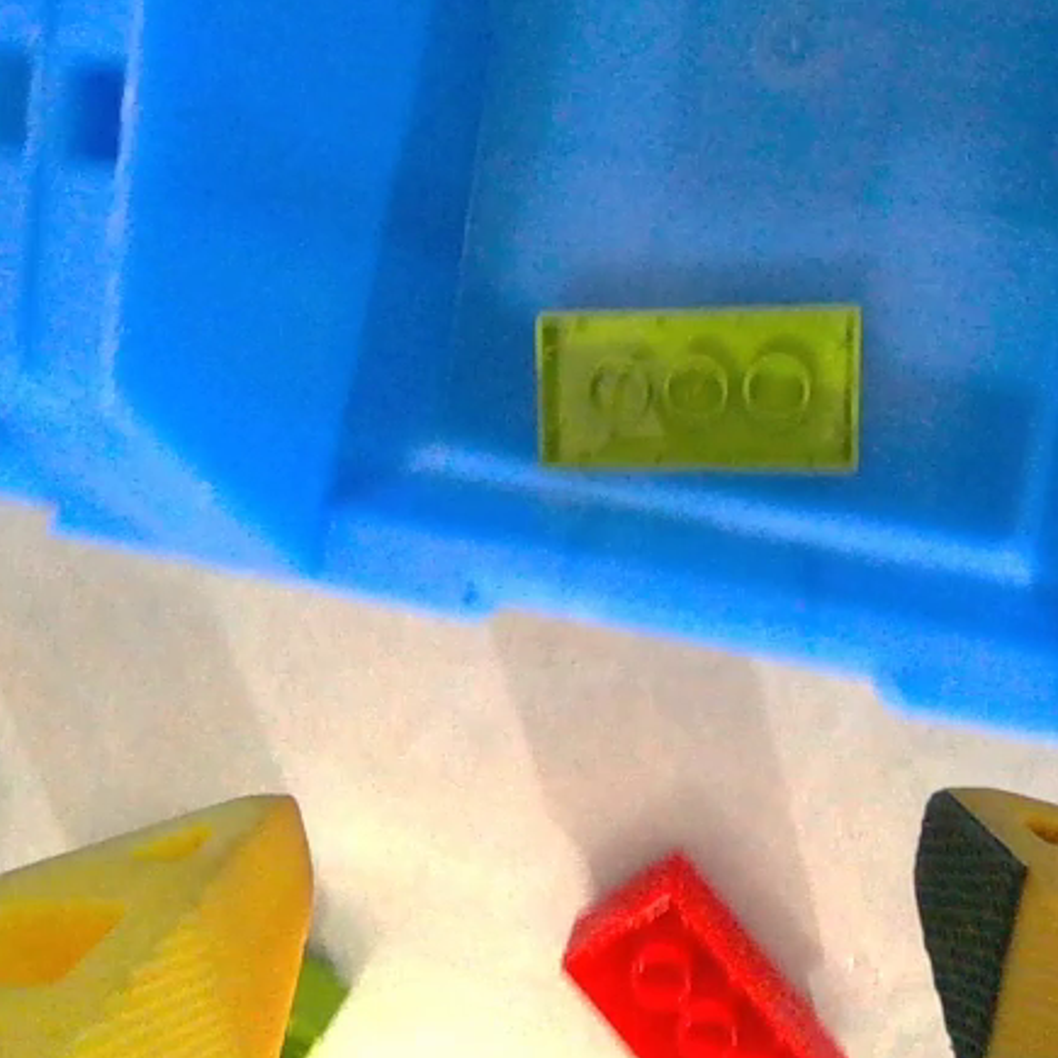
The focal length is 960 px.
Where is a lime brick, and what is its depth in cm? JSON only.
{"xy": [696, 387], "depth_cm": 19.4}
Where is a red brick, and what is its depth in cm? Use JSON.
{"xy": [684, 993], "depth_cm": 20.3}
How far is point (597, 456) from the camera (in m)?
0.20
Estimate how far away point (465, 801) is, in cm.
22.9
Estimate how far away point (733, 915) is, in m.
0.22
